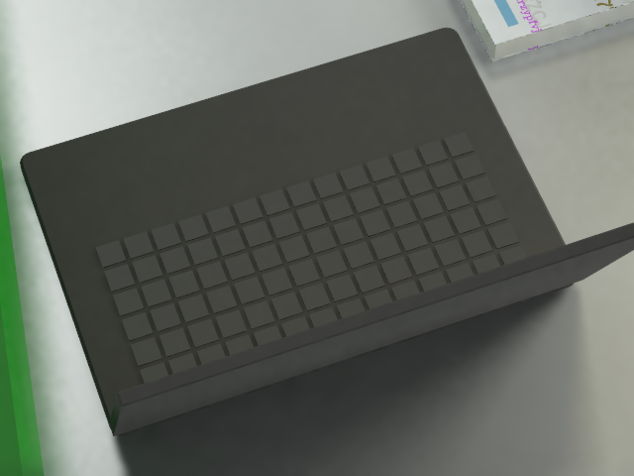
[request] From where this photo was taken, how far away is the laptop located at 295,228? (Unit: inches)
[reply] 46.7
[request] Camera-to-point 133,212 range? (Unit: inches)
[reply] 46.9
[request] What distance is point 299,218 from the camera at? (Unit: inches)
[reply] 46.9
[request] What depth would a depth sensor at the camera report for point 265,291? (Unit: inches)
[reply] 45.8
[request] Using depth, how far is point 502,30 from point 535,237? (Unit: inches)
[reply] 6.4
[request] Give the depth of point 535,237 relative to the camera. (Unit: inches)
[reply] 46.7
